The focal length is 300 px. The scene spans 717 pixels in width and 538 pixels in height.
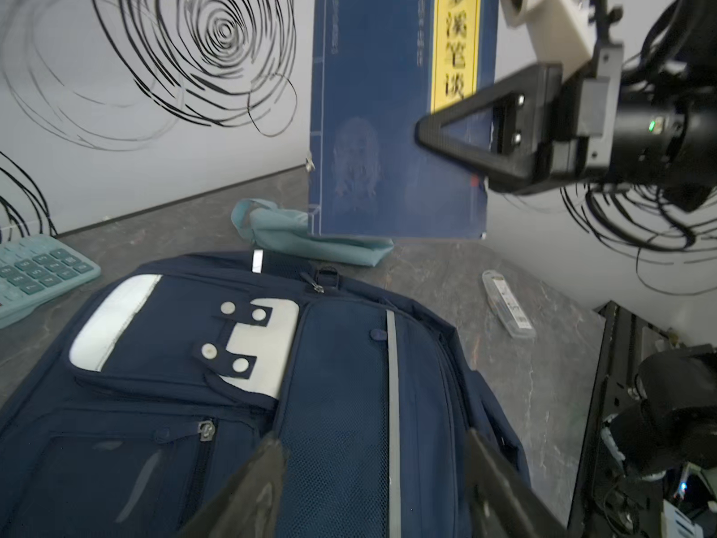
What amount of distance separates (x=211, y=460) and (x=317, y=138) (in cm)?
24.7

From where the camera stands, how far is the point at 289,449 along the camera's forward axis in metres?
0.251

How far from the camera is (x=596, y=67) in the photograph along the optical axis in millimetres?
154

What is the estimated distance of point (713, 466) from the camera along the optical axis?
0.885ft

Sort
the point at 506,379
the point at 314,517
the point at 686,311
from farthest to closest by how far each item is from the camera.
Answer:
the point at 686,311
the point at 506,379
the point at 314,517

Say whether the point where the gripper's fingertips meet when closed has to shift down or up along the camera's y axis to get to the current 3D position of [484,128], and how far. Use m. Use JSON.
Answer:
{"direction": "up", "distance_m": 0.144}

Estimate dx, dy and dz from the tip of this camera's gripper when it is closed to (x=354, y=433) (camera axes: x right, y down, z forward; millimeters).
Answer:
(-7, 87, 177)

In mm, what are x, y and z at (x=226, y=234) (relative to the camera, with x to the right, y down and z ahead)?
(-224, -54, 528)

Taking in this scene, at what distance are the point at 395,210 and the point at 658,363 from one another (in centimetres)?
33.9

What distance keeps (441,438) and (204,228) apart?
0.476 meters

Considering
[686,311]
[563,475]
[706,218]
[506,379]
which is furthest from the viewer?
[686,311]

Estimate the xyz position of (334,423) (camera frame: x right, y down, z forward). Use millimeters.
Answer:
(-21, 131, 273)

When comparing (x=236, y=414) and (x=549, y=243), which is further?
(x=549, y=243)

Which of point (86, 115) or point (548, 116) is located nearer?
point (548, 116)

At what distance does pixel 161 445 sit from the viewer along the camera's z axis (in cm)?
24.6

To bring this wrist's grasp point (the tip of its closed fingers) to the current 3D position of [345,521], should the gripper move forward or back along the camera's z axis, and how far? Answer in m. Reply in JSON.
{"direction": "forward", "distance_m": 0.133}

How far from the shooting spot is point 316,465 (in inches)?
9.76

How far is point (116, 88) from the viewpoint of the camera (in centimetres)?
47.0

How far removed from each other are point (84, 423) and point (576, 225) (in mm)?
743

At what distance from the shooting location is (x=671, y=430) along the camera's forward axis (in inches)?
11.06

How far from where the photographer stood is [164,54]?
48.9 centimetres

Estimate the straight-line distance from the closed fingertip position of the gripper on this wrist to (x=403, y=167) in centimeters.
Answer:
17.2

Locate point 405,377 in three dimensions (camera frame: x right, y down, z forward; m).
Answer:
(0.049, 0.105, 0.306)

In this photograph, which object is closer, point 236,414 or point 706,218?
point 236,414

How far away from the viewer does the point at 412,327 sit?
35.5 centimetres

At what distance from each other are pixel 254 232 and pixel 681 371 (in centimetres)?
54.9

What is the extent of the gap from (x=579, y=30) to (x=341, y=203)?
0.177 metres
